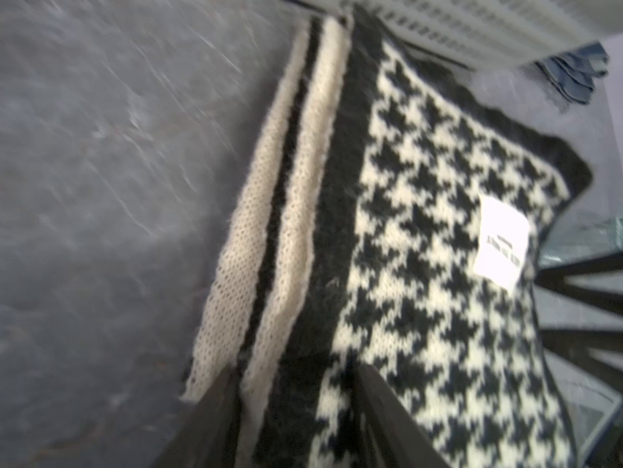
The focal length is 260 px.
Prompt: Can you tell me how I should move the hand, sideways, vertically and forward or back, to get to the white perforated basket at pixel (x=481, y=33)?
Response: Travel 12.0 centimeters right, 11.8 centimeters up and 13.8 centimeters forward.

